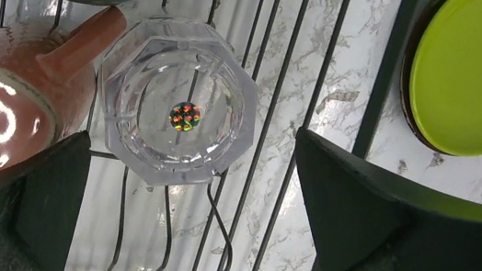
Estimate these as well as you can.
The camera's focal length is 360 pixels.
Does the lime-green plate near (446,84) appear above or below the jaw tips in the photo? above
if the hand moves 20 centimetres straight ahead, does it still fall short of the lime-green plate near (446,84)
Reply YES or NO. NO
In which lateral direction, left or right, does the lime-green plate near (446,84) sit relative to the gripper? right
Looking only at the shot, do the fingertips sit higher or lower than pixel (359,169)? higher
